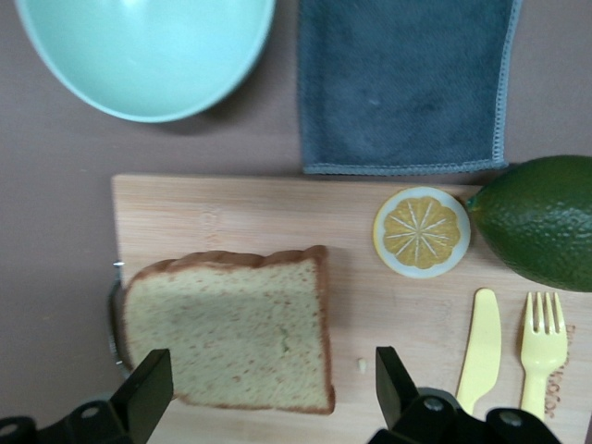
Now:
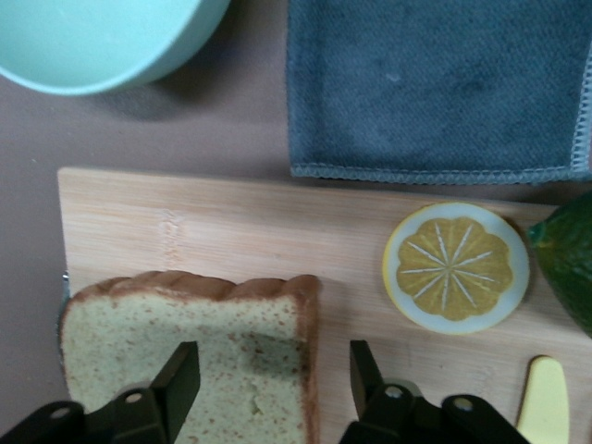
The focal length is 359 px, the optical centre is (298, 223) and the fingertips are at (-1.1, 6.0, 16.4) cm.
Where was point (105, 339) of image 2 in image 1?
[163, 307]
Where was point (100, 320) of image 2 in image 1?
[158, 292]
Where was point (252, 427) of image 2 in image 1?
[284, 362]
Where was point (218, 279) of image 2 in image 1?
[250, 254]
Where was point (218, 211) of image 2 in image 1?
[249, 202]
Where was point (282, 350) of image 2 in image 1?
[305, 300]
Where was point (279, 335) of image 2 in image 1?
[303, 289]
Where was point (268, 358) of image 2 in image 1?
[295, 307]
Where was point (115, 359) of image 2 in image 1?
[171, 322]
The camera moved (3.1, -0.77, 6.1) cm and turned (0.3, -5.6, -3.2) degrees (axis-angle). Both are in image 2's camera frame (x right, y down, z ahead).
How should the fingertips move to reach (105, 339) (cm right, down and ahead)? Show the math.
Same point in image 1: (163, 307)
Lens distortion: small
Corrected for the turn = (163, 307) rotated by (-0.3, 5.6, 3.2) degrees = (197, 300)
Disparity in x = 197 - 105 = 92 px
Pixels from centre = 197 - 298 = -101 px
Depth = (focal length * move right - pixels from centre * move ahead) / disparity = (359 * 3.1 - (-101) * 6.1) / 92 = (1112.9 - (-616.1)) / 92 = 1729 / 92 = 18.8 cm
Right of the camera = (x - centre x) * depth / focal length = (105 - 298) * 18.8 / 359 = -10.1 cm
Down from the camera = (y - centre y) * depth / focal length = (339 - 223) * 18.8 / 359 = 6.1 cm
From the fingertips = (right, down, depth) - fingertips = (-10.1, 6.1, 18.8) - (-1.1, 6.0, 16.4) = (-9.0, 0.1, 2.4) cm
Between the fingers? no
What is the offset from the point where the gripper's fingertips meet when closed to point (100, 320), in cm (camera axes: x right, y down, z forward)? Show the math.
Same point in image 1: (158, 292)
Lens distortion: small
Corrected for the turn = (158, 292) rotated by (-0.3, 5.6, 3.2) degrees = (193, 285)
Disparity in x = 193 - 100 = 93 px
Pixels from centre = 193 - 298 = -105 px
Depth = (focal length * move right - pixels from centre * move ahead) / disparity = (359 * 3.1 - (-105) * 6.1) / 93 = (1112.9 - (-640.5)) / 93 = 1753.4 / 93 = 18.9 cm
Right of the camera = (x - centre x) * depth / focal length = (100 - 298) * 18.9 / 359 = -10.4 cm
Down from the camera = (y - centre y) * depth / focal length = (320 - 223) * 18.9 / 359 = 5.1 cm
From the fingertips = (right, down, depth) - fingertips = (-10.4, 5.1, 18.9) - (-1.1, 6.0, 16.4) = (-9.3, -0.9, 2.5) cm
Between the fingers? no
